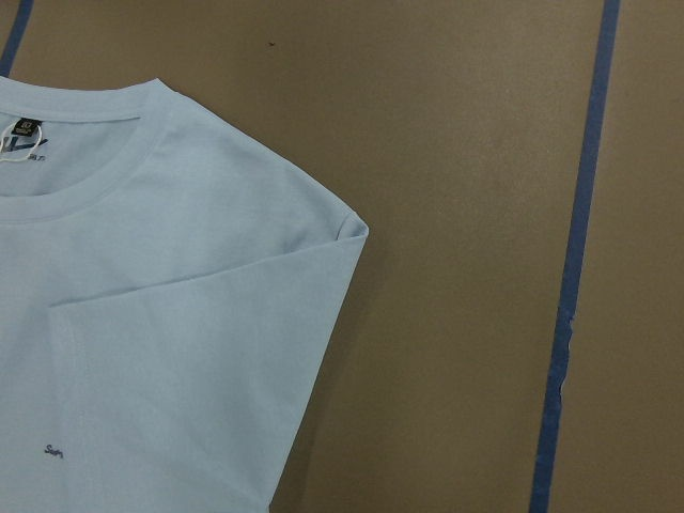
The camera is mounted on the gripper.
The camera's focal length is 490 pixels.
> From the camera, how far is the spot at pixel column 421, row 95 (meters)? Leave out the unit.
0.323
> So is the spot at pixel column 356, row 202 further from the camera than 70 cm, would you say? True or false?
false
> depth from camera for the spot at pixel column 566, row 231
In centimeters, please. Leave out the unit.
30.1
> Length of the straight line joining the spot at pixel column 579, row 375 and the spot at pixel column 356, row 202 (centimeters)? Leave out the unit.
16.7
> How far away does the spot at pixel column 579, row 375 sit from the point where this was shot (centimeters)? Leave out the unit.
28.6
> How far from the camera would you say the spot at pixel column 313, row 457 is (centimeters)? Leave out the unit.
28.8
